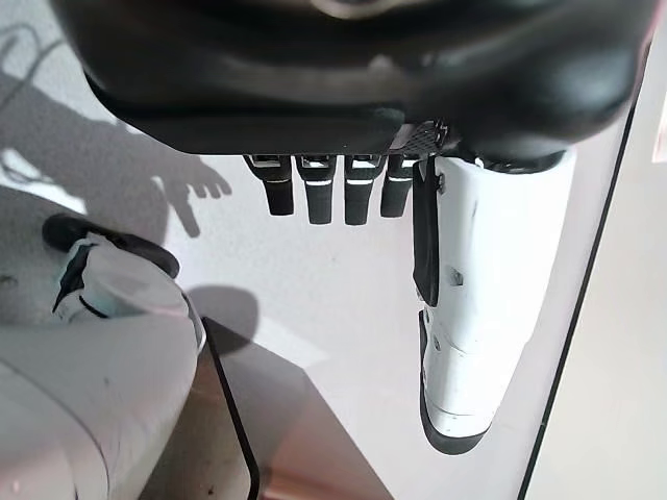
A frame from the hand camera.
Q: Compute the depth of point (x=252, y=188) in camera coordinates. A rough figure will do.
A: about 636 millimeters
